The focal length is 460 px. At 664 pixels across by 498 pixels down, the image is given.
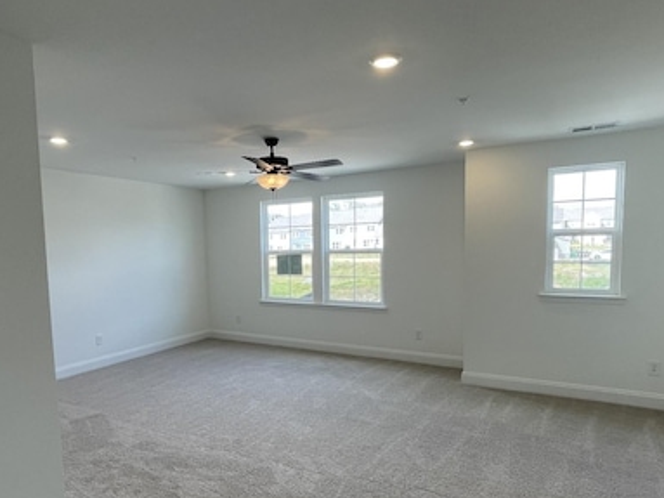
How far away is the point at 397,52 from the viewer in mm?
2446

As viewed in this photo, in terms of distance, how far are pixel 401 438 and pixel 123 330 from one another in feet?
13.7

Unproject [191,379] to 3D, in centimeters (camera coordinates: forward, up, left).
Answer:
(516, -153, 166)

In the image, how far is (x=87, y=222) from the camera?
561 cm

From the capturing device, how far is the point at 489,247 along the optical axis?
16.5 ft

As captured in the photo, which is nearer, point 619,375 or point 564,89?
point 564,89

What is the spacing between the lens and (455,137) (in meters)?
4.48

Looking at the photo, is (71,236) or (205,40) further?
(71,236)

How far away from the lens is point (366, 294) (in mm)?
6409

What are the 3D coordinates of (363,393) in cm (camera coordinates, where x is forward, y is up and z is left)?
(476, -151, -30)

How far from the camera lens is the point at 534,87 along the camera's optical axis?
10.2ft

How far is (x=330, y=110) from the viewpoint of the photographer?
3.39 metres

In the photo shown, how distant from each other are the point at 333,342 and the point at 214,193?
3089 mm

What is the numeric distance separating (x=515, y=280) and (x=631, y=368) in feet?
4.11

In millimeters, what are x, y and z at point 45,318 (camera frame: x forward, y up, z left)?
(2102, -341, 1403)

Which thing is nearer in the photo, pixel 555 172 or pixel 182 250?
pixel 555 172

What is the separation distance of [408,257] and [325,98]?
10.9 ft

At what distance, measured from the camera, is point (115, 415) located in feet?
13.0

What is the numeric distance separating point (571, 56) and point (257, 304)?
17.9 ft

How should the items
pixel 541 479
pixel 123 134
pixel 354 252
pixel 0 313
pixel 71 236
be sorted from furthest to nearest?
pixel 354 252
pixel 71 236
pixel 123 134
pixel 541 479
pixel 0 313

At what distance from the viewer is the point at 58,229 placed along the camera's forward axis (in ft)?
17.1

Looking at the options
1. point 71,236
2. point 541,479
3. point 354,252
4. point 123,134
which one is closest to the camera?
point 541,479

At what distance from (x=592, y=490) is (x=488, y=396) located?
1765 millimetres
